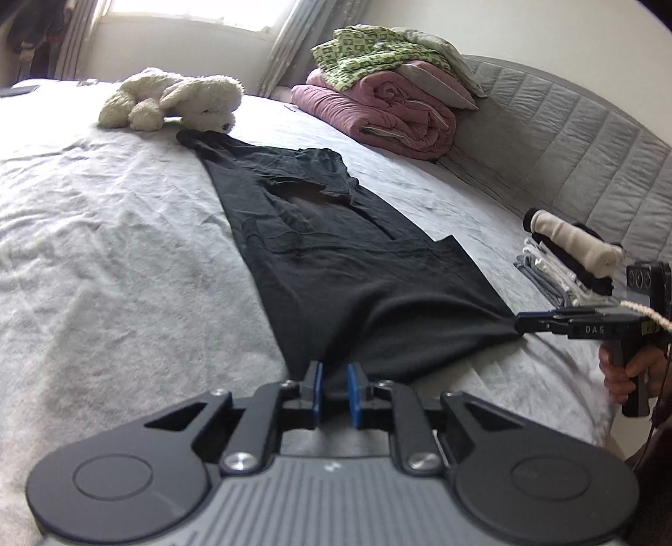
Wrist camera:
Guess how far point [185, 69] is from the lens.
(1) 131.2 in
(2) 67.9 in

(2)

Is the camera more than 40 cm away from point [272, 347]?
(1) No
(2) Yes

(1)

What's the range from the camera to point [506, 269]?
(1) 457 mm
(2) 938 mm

(1)

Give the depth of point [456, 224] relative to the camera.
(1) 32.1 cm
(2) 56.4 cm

(2)

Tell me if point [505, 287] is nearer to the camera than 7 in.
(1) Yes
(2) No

(2)

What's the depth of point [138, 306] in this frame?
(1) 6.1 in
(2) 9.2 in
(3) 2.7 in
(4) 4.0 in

(1)

